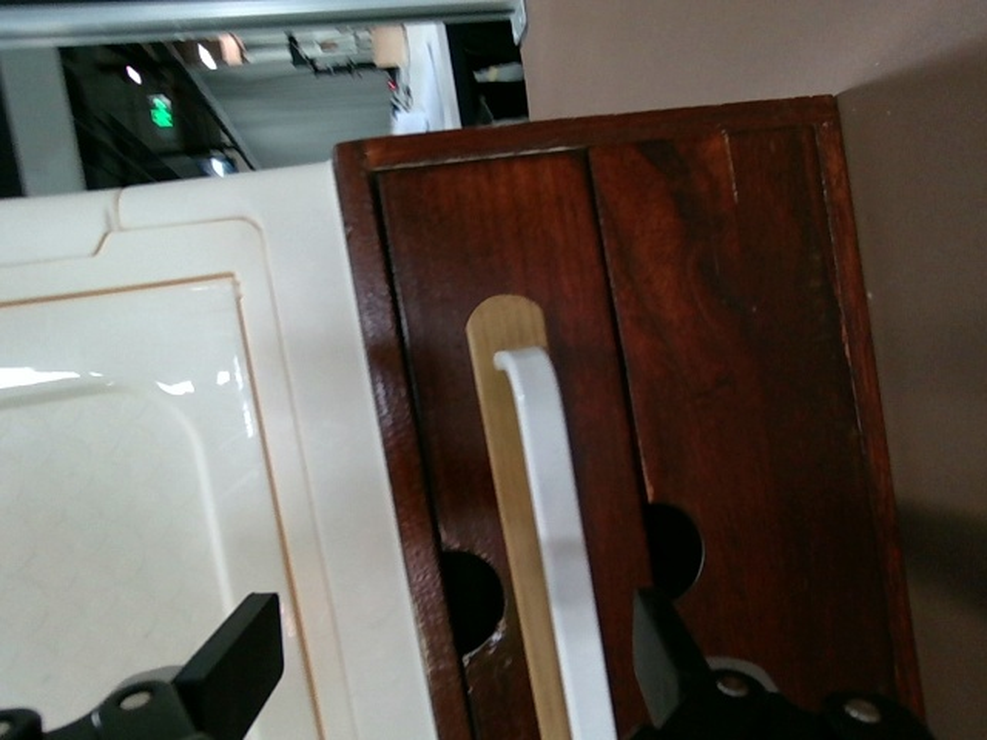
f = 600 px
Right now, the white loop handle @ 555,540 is 1.8 in from the gripper tips.
